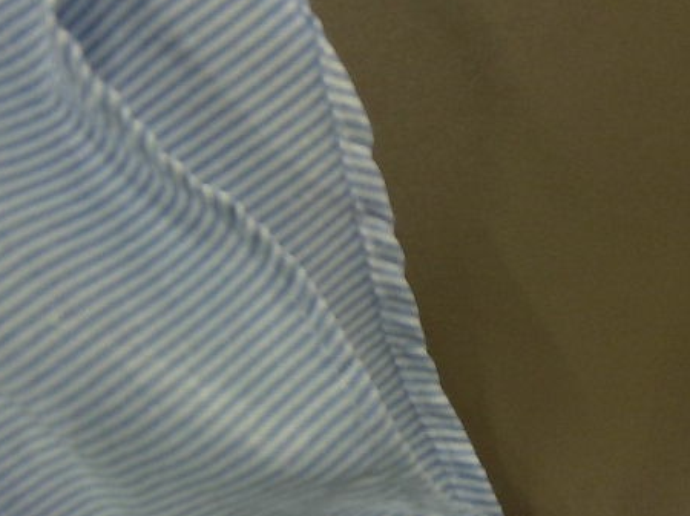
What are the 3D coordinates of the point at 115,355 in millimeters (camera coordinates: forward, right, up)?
(128, -41, -17)

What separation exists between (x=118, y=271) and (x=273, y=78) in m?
0.045

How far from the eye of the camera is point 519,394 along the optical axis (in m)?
0.146

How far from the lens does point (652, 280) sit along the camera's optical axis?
0.146 m

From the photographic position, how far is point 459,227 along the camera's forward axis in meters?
0.142

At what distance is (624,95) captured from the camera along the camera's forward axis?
0.469 feet

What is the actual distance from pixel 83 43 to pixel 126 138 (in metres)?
0.019

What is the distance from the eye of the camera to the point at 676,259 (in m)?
0.146

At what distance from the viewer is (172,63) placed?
0.412ft

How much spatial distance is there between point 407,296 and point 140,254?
0.050 meters

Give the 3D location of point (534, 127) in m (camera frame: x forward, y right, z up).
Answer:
(0.142, 0.038, 0.026)

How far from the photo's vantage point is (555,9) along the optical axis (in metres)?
0.141

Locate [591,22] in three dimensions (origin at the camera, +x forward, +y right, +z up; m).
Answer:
(0.141, 0.050, 0.048)

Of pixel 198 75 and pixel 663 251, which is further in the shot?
pixel 663 251

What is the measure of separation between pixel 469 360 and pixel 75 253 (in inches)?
3.09

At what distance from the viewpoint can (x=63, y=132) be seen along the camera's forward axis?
12.8 cm

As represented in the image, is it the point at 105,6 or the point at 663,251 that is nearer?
the point at 105,6

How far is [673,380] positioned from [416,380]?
0.181ft

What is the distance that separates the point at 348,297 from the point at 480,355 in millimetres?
31

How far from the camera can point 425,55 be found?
5.49 inches
